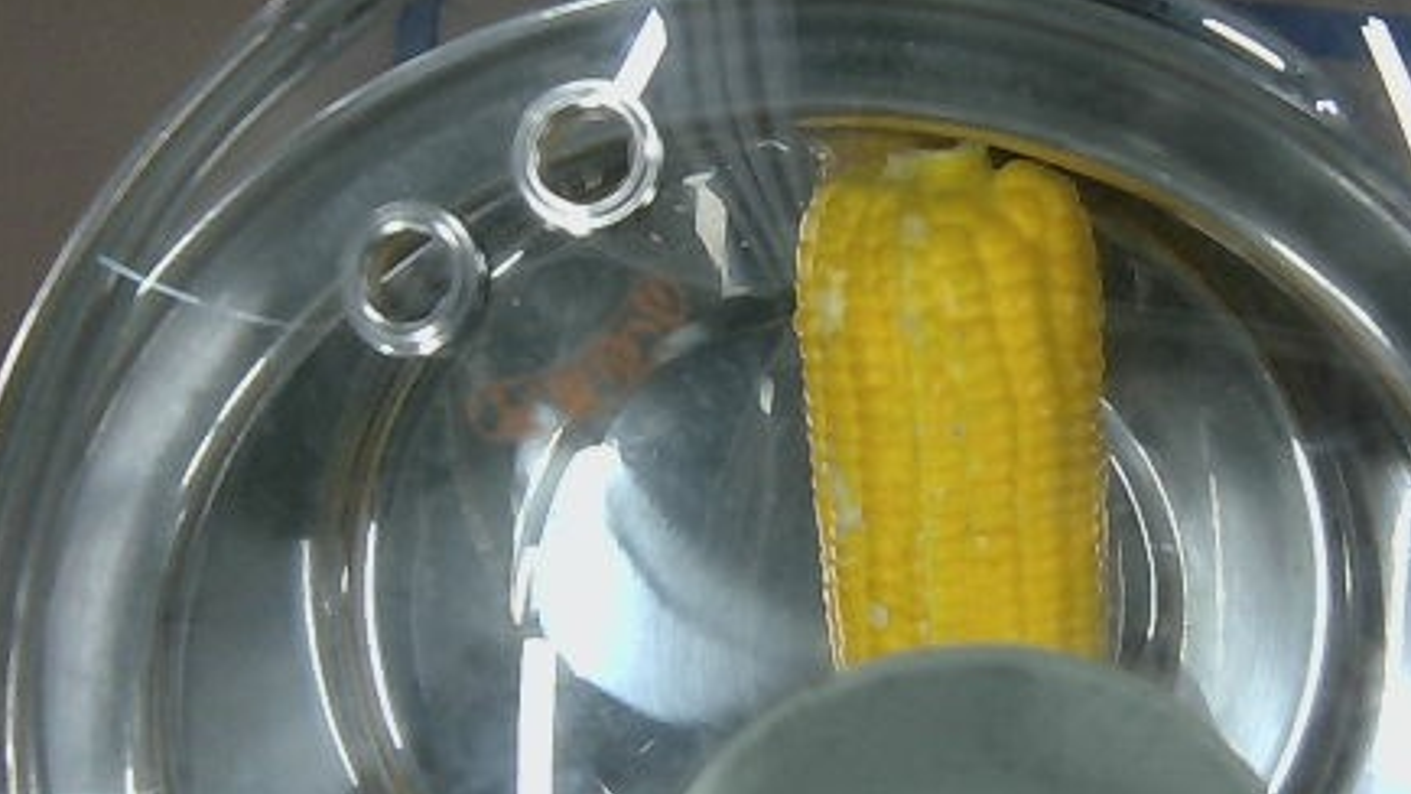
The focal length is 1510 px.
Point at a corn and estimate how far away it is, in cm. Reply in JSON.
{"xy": [944, 265], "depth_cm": 23.1}
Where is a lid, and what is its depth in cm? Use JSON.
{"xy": [388, 541], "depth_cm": 25.3}
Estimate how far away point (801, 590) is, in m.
0.29
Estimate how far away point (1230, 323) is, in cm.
27.5
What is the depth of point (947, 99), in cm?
19.8
